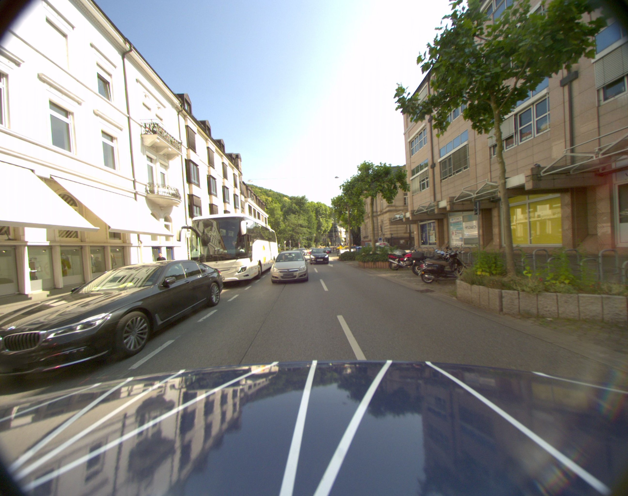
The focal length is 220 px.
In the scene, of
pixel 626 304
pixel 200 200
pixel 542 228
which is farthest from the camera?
pixel 200 200

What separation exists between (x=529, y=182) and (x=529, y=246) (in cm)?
574

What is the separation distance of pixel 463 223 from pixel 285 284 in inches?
658

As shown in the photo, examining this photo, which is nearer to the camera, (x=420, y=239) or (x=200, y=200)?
(x=200, y=200)

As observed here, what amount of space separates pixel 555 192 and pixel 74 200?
75.3ft

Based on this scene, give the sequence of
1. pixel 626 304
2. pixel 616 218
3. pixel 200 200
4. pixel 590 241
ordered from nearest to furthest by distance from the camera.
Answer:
pixel 626 304 < pixel 616 218 < pixel 590 241 < pixel 200 200

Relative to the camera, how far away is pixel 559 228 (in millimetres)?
11942

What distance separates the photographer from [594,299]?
3.95 m

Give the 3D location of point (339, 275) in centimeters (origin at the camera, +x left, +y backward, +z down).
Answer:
(-138, -1259, 146)

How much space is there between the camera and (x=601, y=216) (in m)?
9.59

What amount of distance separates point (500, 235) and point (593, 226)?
14.3 feet

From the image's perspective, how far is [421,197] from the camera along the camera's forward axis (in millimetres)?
23620

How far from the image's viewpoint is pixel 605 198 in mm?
9448

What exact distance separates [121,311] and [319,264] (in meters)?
18.0

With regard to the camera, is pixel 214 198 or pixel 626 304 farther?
pixel 214 198

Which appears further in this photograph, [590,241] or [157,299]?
[590,241]

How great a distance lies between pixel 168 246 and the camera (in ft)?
54.8

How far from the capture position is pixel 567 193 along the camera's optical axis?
1077 cm

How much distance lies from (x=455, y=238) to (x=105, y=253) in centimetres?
2487

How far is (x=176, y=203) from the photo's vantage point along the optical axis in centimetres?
1645

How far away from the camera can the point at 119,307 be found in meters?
3.59

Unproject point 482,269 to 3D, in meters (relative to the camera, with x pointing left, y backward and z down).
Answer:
(-4.22, -5.55, 0.47)

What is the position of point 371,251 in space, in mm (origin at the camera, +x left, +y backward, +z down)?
(-3999, -15682, 86)
